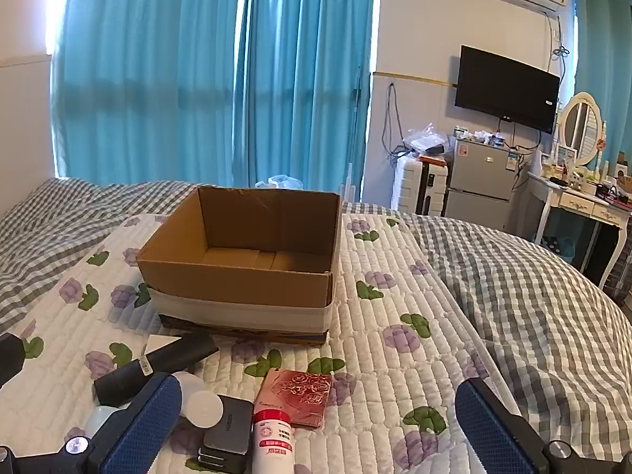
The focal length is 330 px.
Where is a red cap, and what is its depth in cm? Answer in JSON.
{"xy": [262, 415], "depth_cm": 27.4}
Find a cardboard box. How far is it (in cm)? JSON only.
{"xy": [220, 282], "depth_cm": 31.6}
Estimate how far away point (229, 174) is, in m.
2.173
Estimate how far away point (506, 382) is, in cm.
25.0
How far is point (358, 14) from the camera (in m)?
1.663
